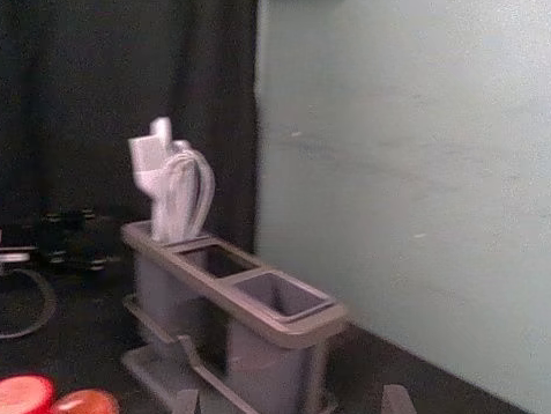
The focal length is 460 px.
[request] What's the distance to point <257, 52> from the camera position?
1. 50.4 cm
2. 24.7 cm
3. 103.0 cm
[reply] 3
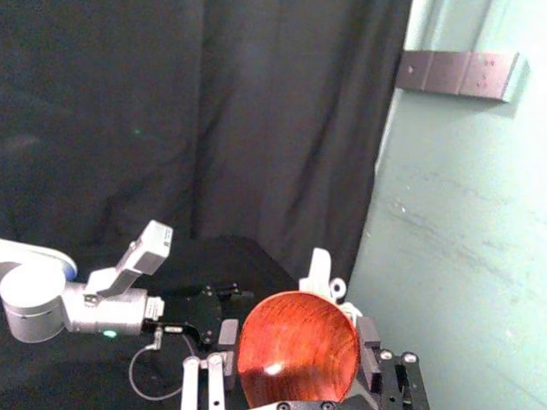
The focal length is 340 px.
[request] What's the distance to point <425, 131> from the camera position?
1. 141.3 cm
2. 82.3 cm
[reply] 2
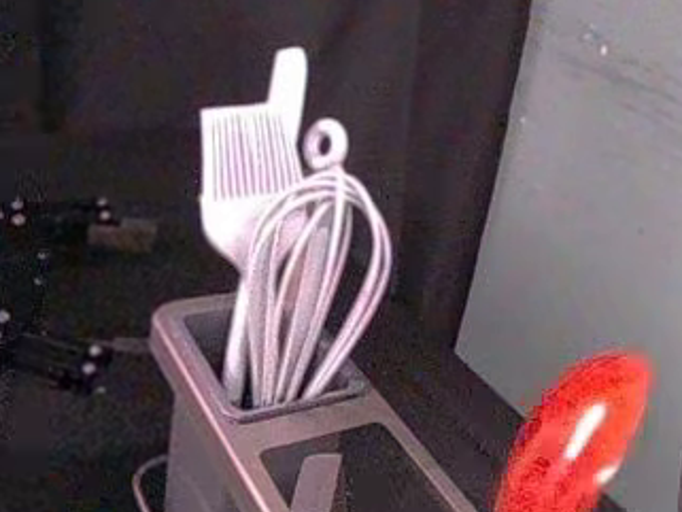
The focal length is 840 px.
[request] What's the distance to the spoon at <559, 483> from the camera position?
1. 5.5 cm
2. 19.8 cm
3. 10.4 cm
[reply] 2
